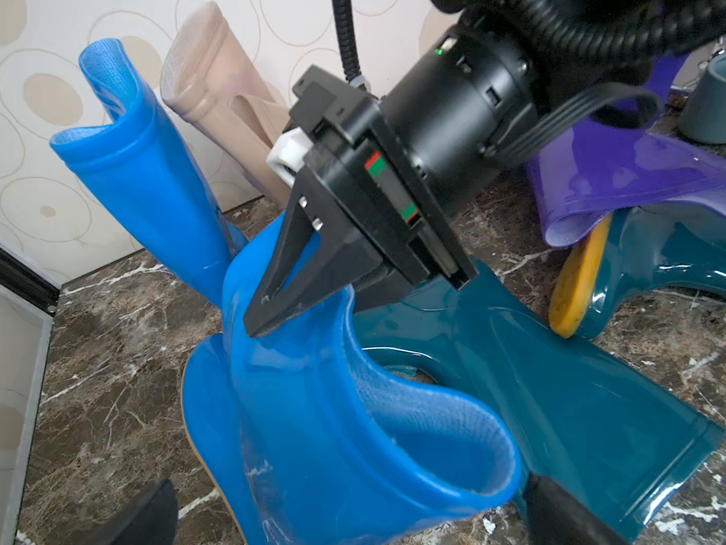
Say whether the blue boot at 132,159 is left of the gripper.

Yes.

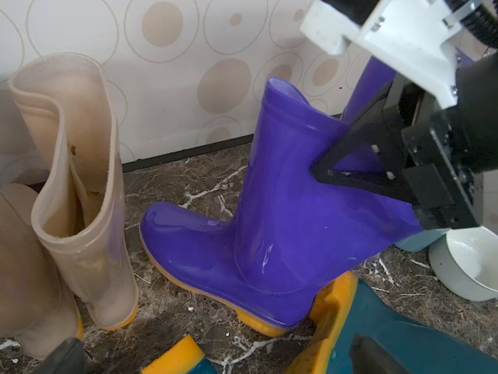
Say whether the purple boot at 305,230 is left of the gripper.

No.

